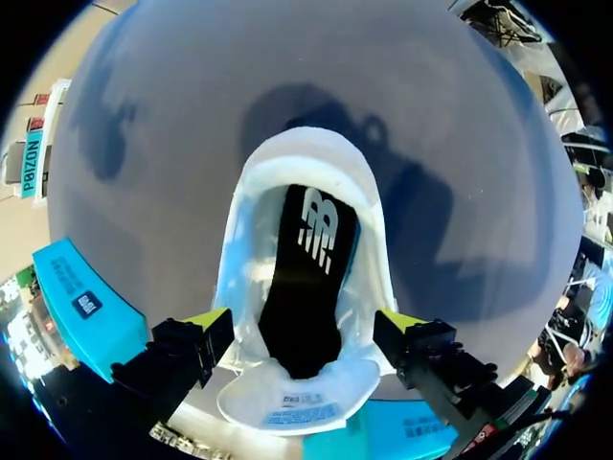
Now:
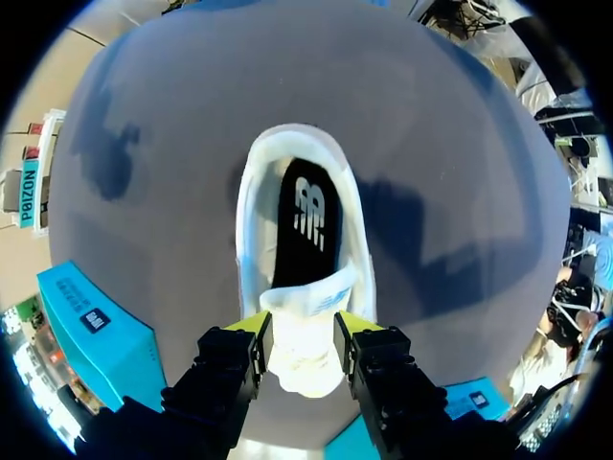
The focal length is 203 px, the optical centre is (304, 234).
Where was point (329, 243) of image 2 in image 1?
[337, 267]
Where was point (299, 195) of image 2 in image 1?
[307, 208]
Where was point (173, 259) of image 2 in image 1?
[167, 251]
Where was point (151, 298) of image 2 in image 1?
[144, 286]
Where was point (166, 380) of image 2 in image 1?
hidden
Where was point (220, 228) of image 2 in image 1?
[217, 225]
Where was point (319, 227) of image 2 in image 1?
[327, 249]
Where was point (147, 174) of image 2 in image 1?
[143, 157]
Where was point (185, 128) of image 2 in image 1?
[186, 108]
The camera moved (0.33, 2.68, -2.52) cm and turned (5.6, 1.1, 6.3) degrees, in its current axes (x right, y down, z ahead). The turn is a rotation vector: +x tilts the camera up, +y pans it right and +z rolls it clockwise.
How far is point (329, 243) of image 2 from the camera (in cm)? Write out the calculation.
Match in image 1: (337, 267)
Lens distortion: small
Corrected for the turn = (337, 267) rotated by (-5.6, -1.1, -6.3) degrees = (338, 284)
Shift in y = 284 − 243 = 41 px
Pixels from centre = 284 − 234 = 50 px
Depth = (focal length × move down − pixels from centre × move ahead) / shift = (203 × 2.68 − 50 × (-2.52)) / 41 = (544.04 − (-126)) / 41 = 670.04 / 41 = 16.3 cm
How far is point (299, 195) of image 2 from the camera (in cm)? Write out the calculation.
Match in image 1: (307, 208)
Lens distortion: small
Corrected for the turn = (307, 208) rotated by (-5.6, -1.1, -6.3) degrees = (301, 228)
Shift in y = 228 − 195 = 33 px
Pixels from centre = 228 − 234 = -6 px
Depth = (focal length × move down − pixels from centre × move ahead) / shift = (203 × 2.68 − (-6) × (-2.52)) / 33 = (544.04 − 15.12) / 33 = 528.92 / 33 = 16.0 cm
